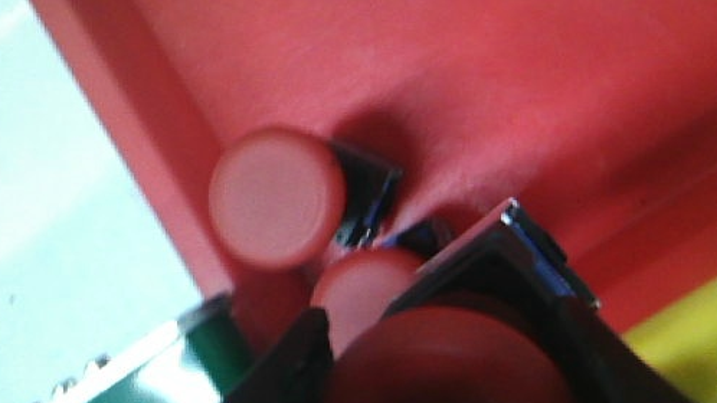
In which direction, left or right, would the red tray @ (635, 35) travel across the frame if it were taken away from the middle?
right
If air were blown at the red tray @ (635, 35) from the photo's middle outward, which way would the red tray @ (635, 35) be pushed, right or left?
right
